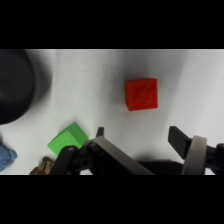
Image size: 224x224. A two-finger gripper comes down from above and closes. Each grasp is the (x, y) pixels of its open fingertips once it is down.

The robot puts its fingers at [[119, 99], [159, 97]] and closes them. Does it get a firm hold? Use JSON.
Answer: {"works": true}

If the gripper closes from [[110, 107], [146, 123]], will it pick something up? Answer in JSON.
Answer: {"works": false, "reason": "slips"}

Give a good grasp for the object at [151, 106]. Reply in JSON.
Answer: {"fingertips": [[121, 83], [159, 100]]}

